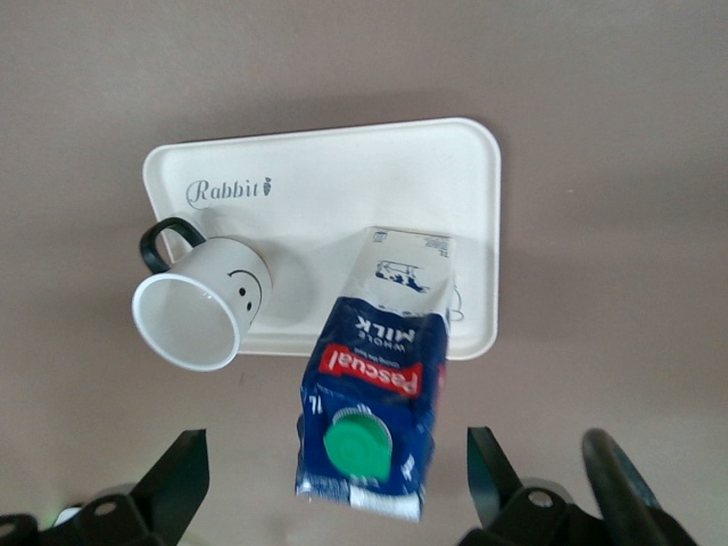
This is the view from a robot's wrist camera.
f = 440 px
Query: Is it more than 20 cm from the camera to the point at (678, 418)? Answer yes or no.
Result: yes
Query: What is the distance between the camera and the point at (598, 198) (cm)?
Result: 33.4
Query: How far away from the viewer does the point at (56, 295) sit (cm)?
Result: 49.4
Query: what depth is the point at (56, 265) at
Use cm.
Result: 47.3
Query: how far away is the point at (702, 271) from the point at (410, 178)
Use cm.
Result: 24.3
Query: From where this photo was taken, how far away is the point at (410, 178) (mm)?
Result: 352
